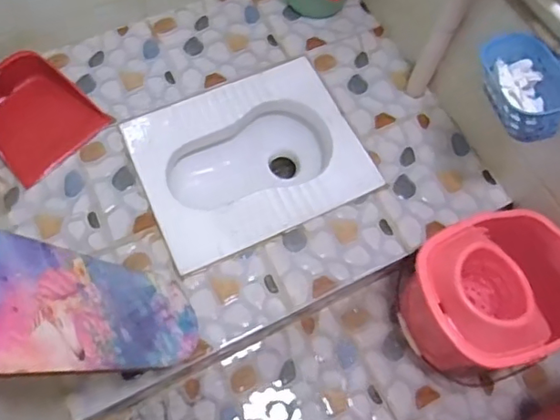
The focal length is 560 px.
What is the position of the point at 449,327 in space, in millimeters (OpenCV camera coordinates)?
(319, 217, 1119)

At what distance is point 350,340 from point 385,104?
1.961ft

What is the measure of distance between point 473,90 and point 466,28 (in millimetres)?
156

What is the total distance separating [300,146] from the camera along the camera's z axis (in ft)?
5.155

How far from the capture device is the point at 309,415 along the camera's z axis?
1350 millimetres

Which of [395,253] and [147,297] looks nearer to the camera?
[147,297]

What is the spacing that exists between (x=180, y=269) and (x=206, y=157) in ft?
1.243

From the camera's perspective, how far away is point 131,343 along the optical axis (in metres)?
0.925

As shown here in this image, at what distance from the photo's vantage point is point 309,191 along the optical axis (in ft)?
4.431

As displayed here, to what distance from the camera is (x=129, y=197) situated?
130.5 cm

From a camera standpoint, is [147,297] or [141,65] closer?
[147,297]

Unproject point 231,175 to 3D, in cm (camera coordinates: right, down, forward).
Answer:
(-13.1, -9.6, 150.0)

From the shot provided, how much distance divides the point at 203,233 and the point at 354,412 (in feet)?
1.732

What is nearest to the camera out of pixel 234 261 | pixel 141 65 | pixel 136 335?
pixel 136 335

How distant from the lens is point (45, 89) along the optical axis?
1.349 meters

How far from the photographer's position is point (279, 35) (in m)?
1.510

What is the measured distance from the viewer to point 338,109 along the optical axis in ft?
4.709

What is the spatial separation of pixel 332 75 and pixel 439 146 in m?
0.330

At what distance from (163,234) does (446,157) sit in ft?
2.378

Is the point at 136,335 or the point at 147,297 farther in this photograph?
the point at 147,297

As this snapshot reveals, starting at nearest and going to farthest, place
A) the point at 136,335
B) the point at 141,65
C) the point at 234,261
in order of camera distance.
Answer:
the point at 136,335 → the point at 234,261 → the point at 141,65

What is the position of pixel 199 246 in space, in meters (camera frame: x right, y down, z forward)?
(-0.183, 0.078, 1.277)

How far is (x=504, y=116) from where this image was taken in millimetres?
1043
